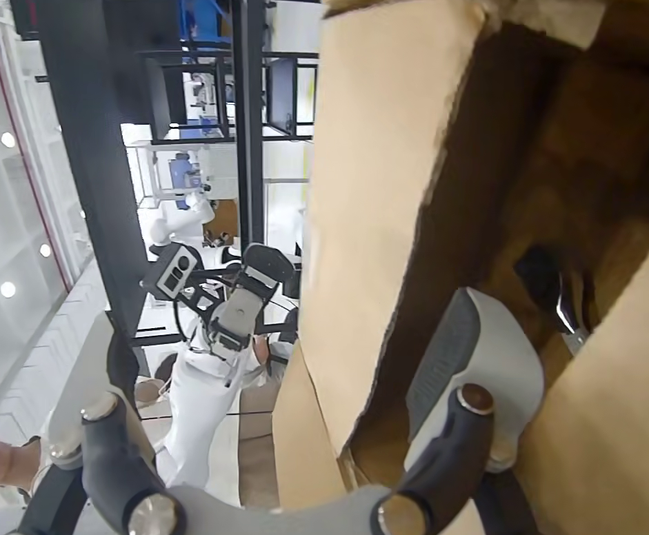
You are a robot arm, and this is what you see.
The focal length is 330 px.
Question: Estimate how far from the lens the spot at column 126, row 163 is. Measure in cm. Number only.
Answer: 76.8

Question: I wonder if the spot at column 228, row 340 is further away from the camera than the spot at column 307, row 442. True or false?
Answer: True.

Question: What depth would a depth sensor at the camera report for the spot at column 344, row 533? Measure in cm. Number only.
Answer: 5.7

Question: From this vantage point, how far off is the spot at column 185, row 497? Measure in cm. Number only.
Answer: 5.8

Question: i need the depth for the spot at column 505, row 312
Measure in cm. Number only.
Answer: 9.3

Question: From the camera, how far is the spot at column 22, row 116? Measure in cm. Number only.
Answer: 350.5

